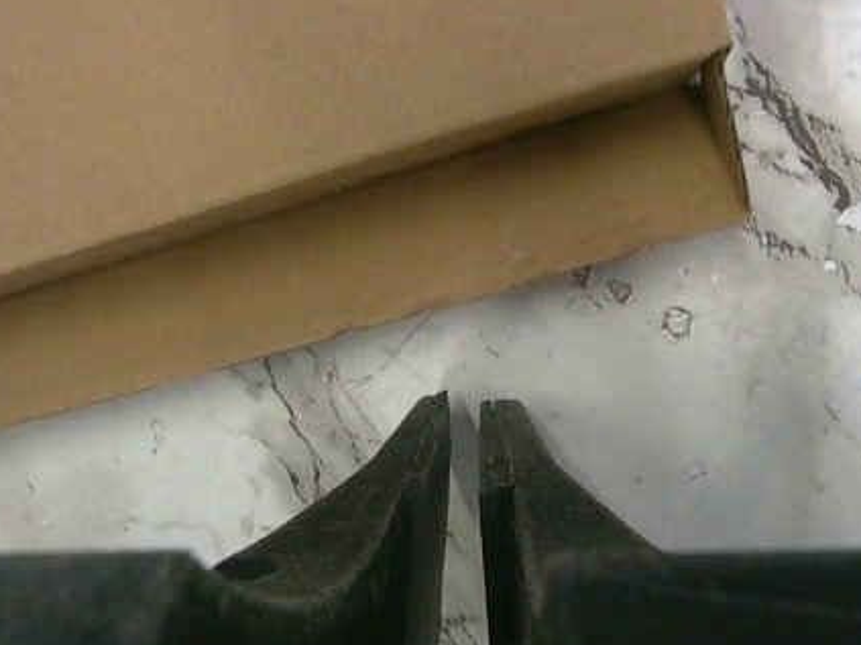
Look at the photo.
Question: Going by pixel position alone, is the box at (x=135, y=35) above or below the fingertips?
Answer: above

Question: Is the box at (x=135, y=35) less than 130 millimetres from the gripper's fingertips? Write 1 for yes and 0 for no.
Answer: 1

